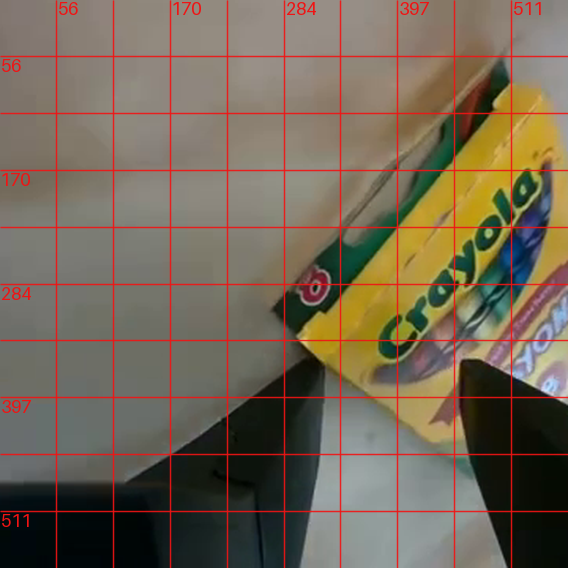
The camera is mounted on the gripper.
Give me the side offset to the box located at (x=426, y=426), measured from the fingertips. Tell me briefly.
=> 0.4 in right, roughly.
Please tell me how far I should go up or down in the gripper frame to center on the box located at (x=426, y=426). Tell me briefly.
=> 0.7 in down relative to the gripper axis.
